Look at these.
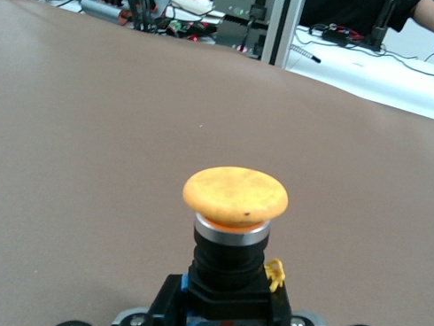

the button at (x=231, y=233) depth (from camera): 0.120 m
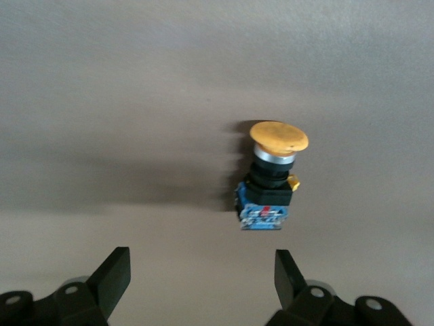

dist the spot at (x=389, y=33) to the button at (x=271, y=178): 0.124 m
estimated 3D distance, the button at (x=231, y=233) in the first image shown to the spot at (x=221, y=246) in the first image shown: 0.007 m
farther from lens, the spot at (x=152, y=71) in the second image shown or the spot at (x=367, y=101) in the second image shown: the spot at (x=367, y=101) in the second image shown
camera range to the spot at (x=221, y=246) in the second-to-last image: 0.123 m
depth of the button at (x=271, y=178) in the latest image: 0.184 m
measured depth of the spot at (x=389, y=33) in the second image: 0.173 m
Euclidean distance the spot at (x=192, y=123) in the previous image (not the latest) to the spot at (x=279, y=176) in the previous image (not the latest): 0.120 m
